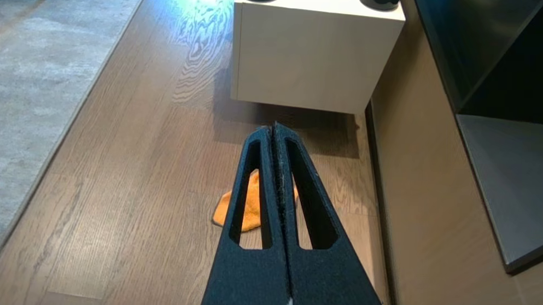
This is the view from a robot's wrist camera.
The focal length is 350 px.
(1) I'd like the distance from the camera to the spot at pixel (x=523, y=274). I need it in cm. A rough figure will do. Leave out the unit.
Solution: 46
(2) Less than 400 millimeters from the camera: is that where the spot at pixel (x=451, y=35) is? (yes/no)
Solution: no
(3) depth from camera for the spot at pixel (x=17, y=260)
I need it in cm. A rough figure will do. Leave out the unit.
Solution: 75
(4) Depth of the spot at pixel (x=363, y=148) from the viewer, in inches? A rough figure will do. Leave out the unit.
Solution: 43
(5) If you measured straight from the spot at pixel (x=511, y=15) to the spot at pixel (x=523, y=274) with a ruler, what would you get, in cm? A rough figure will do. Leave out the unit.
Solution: 38
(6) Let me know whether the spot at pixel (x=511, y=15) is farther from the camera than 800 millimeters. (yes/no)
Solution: no
